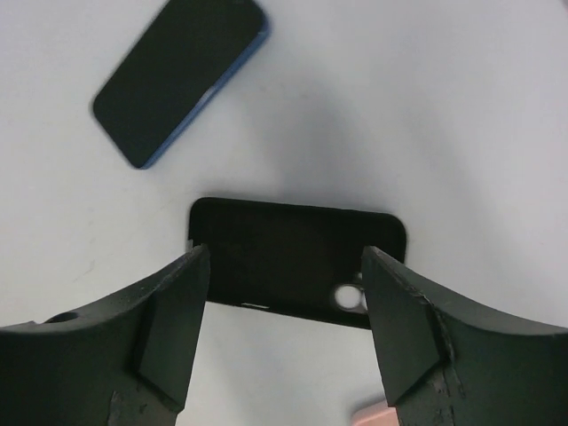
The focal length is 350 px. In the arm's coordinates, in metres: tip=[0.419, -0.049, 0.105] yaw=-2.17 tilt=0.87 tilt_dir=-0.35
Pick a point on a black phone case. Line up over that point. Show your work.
Black phone case: pixel (293, 257)
Spot straight below the gripper: (322, 233)
Error right in the image: about -0.020 m
Error up in the image: about -0.017 m
Image right, in the arm's axes = (cos(yaw), sin(yaw)) = (cos(-2.17), sin(-2.17)) = (-0.564, -0.826)
Image up, in the arm's axes = (-sin(yaw), cos(yaw)) = (0.826, -0.564)
Move = error right * image right + error up * image up = -0.020 * (-0.564, -0.826) + (-0.017) * (0.826, -0.564) = (-0.003, 0.026) m
New position = tip + move = (0.419, -0.049) + (-0.003, 0.026) = (0.416, -0.023) m
Length of the move = sqrt((-0.003)^2 + 0.026^2) = 0.026 m
Already lined up (within 0.02 m)? 0.026 >= 0.02, so no
